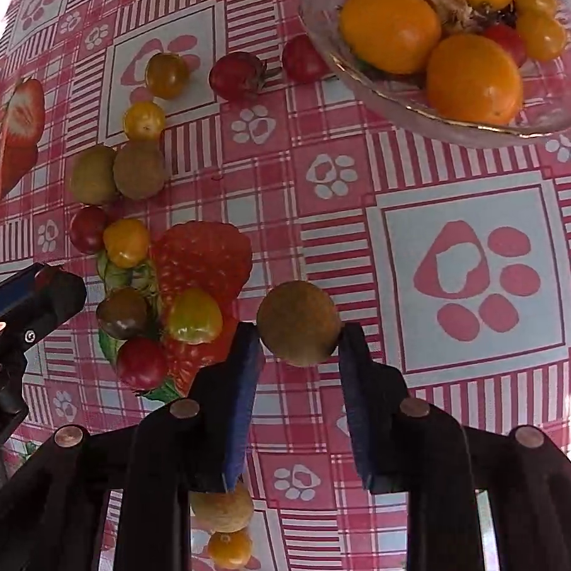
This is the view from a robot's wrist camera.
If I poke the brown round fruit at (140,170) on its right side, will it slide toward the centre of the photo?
No.
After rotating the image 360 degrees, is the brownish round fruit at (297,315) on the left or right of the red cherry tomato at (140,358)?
Right.
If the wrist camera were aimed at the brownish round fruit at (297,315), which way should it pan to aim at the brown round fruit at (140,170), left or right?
Left.
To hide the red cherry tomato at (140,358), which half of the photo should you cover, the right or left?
Left.
